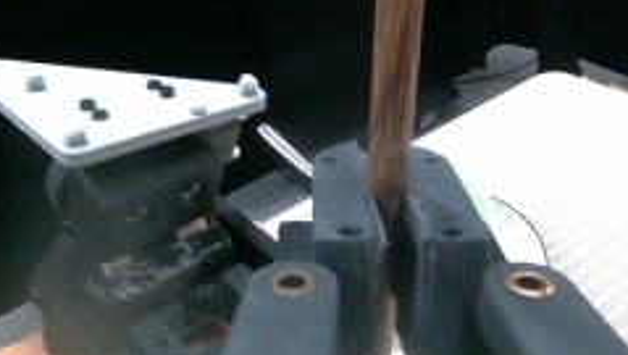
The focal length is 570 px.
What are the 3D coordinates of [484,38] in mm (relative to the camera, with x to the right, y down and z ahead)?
(521, -425, 1711)

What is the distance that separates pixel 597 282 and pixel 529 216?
0.08m

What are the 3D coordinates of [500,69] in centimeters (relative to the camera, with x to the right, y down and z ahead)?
(58.5, -33.8, 176.3)

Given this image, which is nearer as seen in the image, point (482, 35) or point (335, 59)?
point (335, 59)

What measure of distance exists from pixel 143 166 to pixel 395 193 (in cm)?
10.5

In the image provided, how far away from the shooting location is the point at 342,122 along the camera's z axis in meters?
1.57

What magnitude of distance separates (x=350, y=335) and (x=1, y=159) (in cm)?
126.3

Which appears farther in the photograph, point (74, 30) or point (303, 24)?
point (303, 24)

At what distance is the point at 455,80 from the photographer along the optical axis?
1.76 meters

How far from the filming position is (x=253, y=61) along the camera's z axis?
136.6cm

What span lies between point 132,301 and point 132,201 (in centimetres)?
3.0

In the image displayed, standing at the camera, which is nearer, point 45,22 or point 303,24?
point 45,22

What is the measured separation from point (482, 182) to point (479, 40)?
1.32m

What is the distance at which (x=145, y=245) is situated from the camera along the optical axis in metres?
0.19

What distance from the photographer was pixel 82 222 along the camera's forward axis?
171 mm

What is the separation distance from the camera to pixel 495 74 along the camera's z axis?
1.77m

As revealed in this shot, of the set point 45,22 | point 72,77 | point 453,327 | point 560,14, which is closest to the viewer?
point 453,327

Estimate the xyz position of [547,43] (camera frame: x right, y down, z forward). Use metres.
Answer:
(0.670, -0.384, 1.604)

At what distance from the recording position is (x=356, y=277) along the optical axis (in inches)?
3.08

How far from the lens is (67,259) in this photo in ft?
0.60

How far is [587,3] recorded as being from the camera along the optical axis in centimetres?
146.4

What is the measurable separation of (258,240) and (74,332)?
0.215 feet

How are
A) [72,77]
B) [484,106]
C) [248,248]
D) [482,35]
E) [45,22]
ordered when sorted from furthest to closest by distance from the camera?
[482,35] > [45,22] > [484,106] > [248,248] > [72,77]
